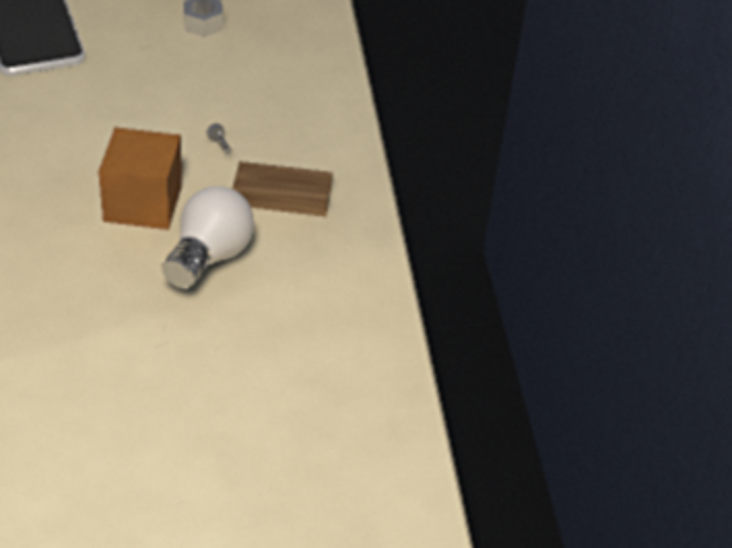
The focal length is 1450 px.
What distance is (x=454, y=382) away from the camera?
2202 mm

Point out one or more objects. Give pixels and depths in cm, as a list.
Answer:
- cube [141, 178]: 100.3 cm
- phone [27, 19]: 118.9 cm
- bulb [209, 233]: 98.0 cm

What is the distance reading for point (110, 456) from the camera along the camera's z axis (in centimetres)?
89.2

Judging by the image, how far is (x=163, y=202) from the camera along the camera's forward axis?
1.018m

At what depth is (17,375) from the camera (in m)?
0.932

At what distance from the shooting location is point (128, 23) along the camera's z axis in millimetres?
1207

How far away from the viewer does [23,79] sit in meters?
1.147

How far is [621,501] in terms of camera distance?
5.730 feet
